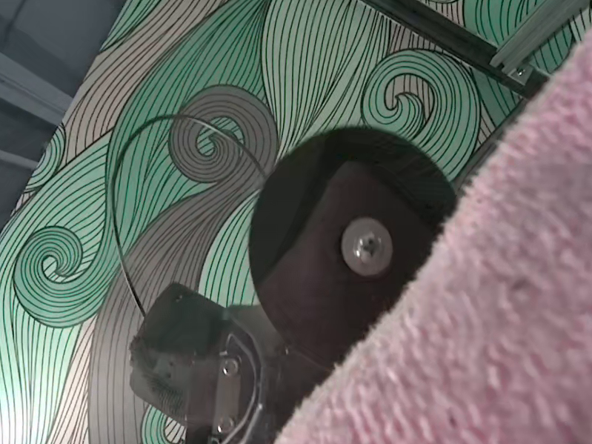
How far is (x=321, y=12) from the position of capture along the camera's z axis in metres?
0.809

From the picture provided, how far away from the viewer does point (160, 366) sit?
299 mm

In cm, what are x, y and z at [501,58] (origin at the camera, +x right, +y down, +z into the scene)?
(29.9, -22.1, 74.0)

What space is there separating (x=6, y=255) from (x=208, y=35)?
0.455 m

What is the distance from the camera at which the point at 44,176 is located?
0.787 meters

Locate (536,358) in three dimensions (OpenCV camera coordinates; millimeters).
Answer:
(27, 14, 56)

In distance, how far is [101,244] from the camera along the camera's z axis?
783 mm

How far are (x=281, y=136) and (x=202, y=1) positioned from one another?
0.240 m

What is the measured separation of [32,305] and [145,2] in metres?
0.482

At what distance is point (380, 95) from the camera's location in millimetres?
804

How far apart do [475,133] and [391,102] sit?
0.457 ft

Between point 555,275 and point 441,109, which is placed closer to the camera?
point 555,275

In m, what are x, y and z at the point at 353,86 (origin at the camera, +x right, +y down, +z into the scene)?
(0.093, -0.201, 0.805)

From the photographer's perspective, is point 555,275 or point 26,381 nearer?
point 555,275

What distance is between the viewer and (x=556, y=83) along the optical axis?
0.065 meters

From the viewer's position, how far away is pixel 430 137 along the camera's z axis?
801 mm

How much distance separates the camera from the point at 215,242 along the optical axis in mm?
790

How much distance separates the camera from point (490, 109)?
2.623 ft

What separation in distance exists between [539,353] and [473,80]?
81.8 centimetres

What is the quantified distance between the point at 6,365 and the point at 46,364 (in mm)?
61
